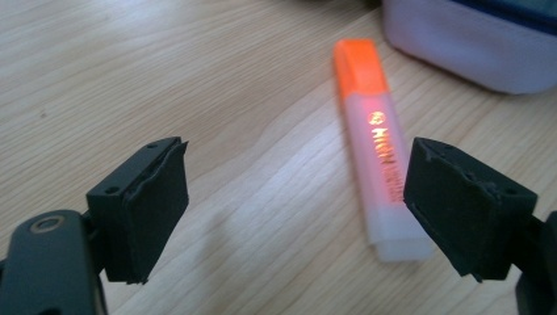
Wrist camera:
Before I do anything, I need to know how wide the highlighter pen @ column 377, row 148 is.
Approximately 25 millimeters
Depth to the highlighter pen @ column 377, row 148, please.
Approximately 131 millimeters
